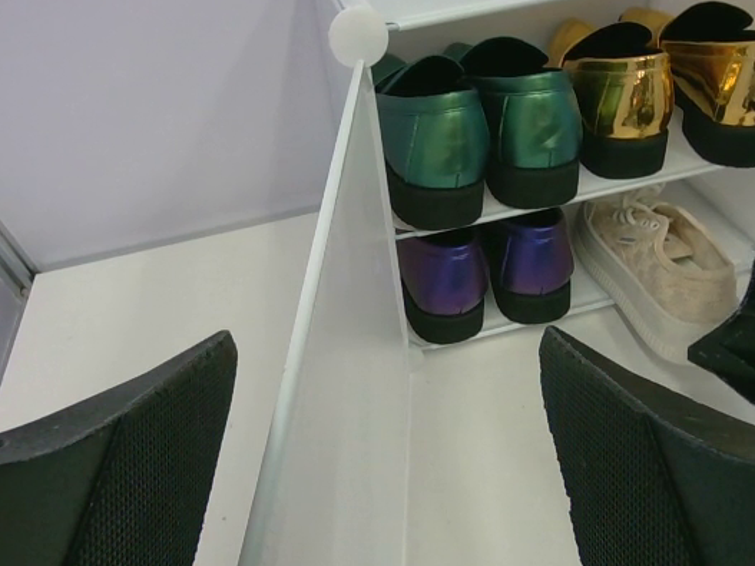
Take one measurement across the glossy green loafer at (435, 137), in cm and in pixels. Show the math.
Actual size ~ 14.1 cm
Edges: (424, 58), (448, 229)
Size in the image = sqrt((448 - 424)**2 + (229 - 58)**2) = 173 px
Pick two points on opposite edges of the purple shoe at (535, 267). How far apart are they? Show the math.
Actual size ~ 7.9 cm
Edges: (490, 277), (573, 260)
Size in the image = sqrt((573 - 490)**2 + (277 - 260)**2) = 85 px
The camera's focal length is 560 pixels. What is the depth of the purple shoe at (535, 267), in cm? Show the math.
Distance from the camera = focal length * actual size / size in the image = 560 * 7.9 / 85 = 52.0 cm
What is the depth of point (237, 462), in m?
0.501
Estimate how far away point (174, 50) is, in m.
0.601
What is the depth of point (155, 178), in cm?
69.0
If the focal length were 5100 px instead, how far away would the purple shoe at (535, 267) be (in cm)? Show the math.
Distance from the camera = focal length * actual size / size in the image = 5100 * 7.9 / 85 = 474.0 cm
